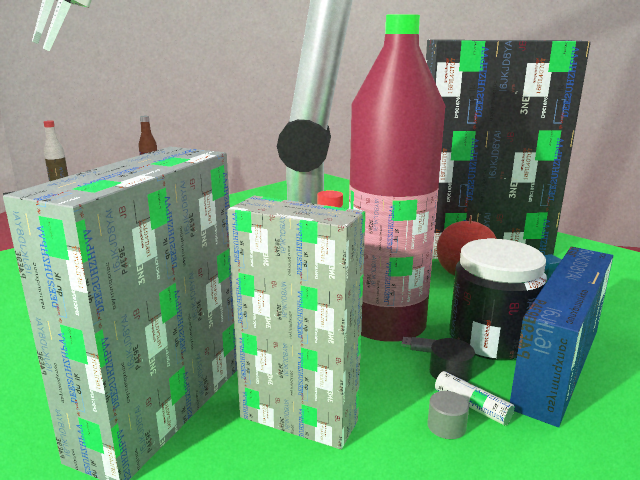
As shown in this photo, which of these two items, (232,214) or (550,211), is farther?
(550,211)

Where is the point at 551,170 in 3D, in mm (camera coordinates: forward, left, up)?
(713, -305, 91)

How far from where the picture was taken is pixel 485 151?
70.2cm

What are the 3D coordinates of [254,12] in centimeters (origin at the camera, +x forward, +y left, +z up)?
(295.0, 35.6, 123.8)

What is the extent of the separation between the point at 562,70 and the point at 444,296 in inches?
12.38

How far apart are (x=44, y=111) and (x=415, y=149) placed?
11.510 feet

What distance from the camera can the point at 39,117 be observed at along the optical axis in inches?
134.73

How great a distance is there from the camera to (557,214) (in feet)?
2.42

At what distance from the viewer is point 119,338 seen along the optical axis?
354 mm

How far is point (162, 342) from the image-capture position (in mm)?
396

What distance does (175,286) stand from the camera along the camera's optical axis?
40.1 cm

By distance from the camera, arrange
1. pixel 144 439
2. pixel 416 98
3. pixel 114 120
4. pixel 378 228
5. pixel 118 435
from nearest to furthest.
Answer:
pixel 118 435 < pixel 144 439 < pixel 416 98 < pixel 378 228 < pixel 114 120

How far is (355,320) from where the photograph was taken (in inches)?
15.57

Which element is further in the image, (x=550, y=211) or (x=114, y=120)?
(x=114, y=120)

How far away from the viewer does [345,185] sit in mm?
1106

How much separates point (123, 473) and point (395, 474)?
0.19 meters

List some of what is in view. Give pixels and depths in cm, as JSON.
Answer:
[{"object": "cylinder", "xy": [452, 358], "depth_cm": 48.6}]

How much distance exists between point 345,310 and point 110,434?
17.7cm
